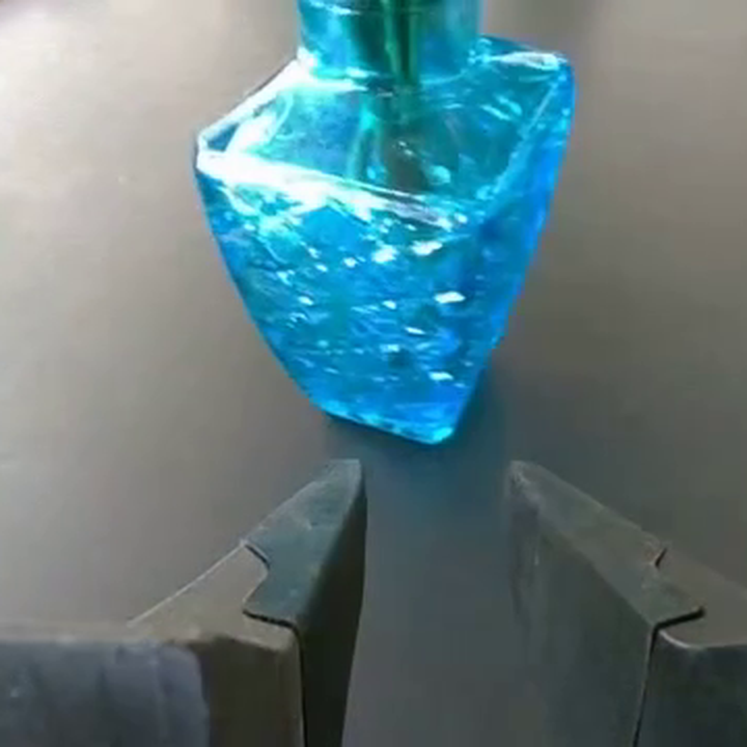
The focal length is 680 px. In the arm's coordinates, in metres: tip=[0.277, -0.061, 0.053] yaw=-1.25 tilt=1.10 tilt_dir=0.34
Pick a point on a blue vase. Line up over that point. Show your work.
Blue vase: pixel (386, 247)
Going straight down, the gripper lands at: (435, 652)
Gap right in the image ~ -0.008 m
Gap up in the image ~ 0.050 m
Image right, in the arm's axes = (cos(yaw), sin(yaw)) = (cos(-1.25), sin(-1.25)) = (0.315, -0.949)
Image up, in the arm's axes = (-sin(yaw), cos(yaw)) = (0.949, 0.315)
Move = gap right * image right + gap up * image up = -0.008 * (0.315, -0.949) + 0.050 * (0.949, 0.315) = (0.045, 0.023) m
New position = tip + move = (0.277, -0.061) + (0.045, 0.023) = (0.322, -0.038) m
Length of the move = sqrt(0.045**2 + 0.023**2) = 0.051 m
Already lined up (within 0.02 m)? 0.051 >= 0.02, so no
